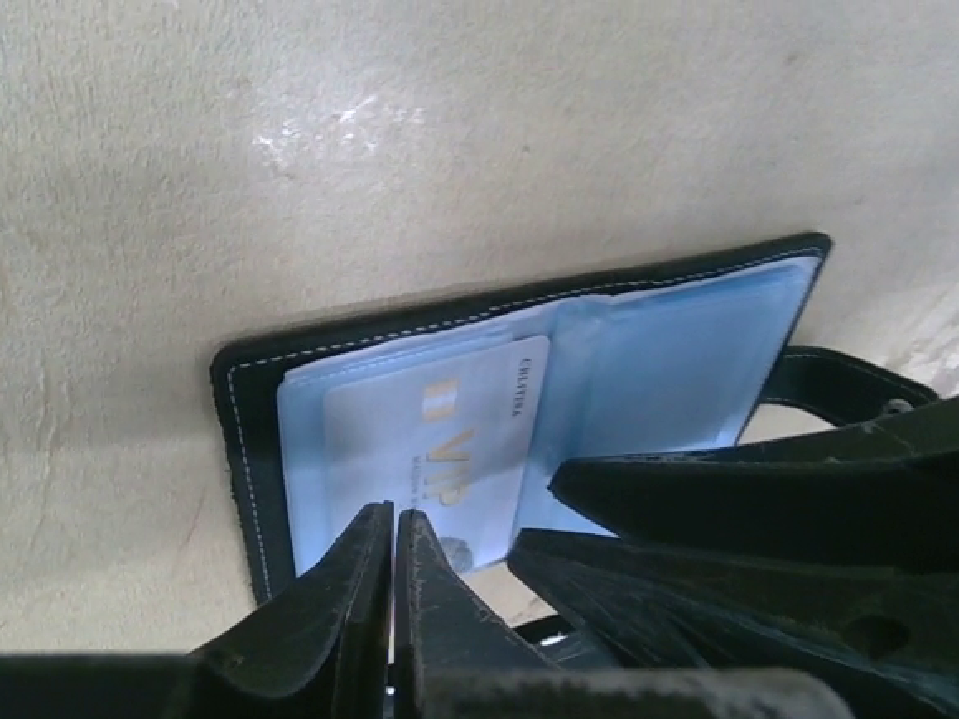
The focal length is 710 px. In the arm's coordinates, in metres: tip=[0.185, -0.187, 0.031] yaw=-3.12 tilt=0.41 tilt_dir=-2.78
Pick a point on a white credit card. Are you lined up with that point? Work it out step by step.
White credit card: at (429, 426)
Going straight down, the gripper lands at: (365, 459)
Error right in the image: about 0.016 m
Error up in the image: about 0.004 m
Image right, in the arm's axes = (cos(yaw), sin(yaw)) = (cos(-3.12), sin(-3.12)) = (-1.000, -0.022)
Image up, in the arm's axes = (-sin(yaw), cos(yaw)) = (0.022, -1.000)
Move = error right * image right + error up * image up = 0.016 * (-1.000, -0.022) + 0.004 * (0.022, -1.000) = (-0.016, -0.004) m
New position = tip + move = (0.185, -0.187) + (-0.016, -0.004) = (0.169, -0.191) m
Distance to move = sqrt((-0.016)^2 + (-0.004)^2) = 0.016 m
Lined up (within 0.02 m)? 0.016 < 0.02, so yes
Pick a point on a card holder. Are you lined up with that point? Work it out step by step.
Card holder: at (663, 335)
Going straight down, the gripper lands at: (365, 459)
Error right in the image: about 0.076 m
Error up in the image: about 0.015 m
Image right, in the arm's axes = (cos(yaw), sin(yaw)) = (cos(-3.12), sin(-3.12)) = (-1.000, -0.022)
Image up, in the arm's axes = (-sin(yaw), cos(yaw)) = (0.022, -1.000)
Move = error right * image right + error up * image up = 0.076 * (-1.000, -0.022) + 0.015 * (0.022, -1.000) = (-0.076, -0.017) m
New position = tip + move = (0.185, -0.187) + (-0.076, -0.017) = (0.109, -0.204) m
Distance to move = sqrt((-0.076)^2 + (-0.017)^2) = 0.078 m
Lined up (within 0.02 m)? 0.078 >= 0.02, so no
